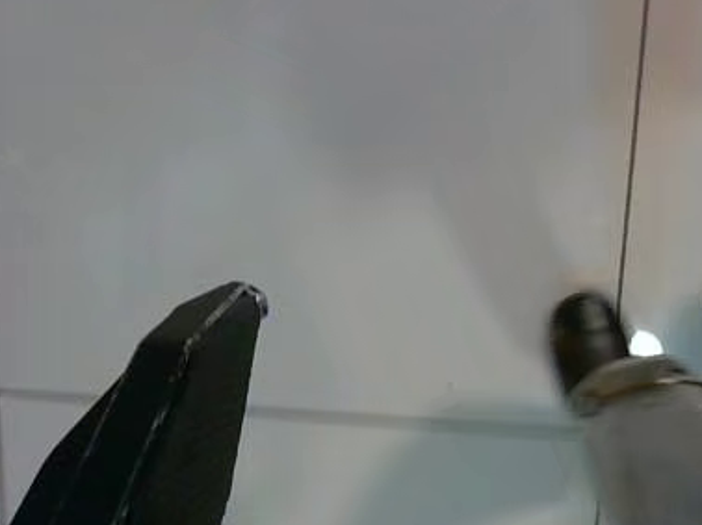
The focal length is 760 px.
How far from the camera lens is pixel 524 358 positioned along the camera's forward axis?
64.0 centimetres

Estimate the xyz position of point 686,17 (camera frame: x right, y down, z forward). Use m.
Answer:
(0.268, -0.196, 0.572)

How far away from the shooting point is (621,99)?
23.21 inches

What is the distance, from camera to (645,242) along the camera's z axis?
60.8cm

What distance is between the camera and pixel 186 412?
8.4cm

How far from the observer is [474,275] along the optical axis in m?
0.64

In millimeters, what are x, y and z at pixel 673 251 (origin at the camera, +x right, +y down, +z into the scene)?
(268, -9, 605)

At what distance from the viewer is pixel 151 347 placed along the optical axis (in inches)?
3.44

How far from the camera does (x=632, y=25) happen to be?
57.8 centimetres

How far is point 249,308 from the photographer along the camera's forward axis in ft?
0.36

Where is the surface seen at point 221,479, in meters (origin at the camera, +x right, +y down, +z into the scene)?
(-0.016, 0.027, 0.097)

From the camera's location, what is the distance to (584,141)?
0.60 metres
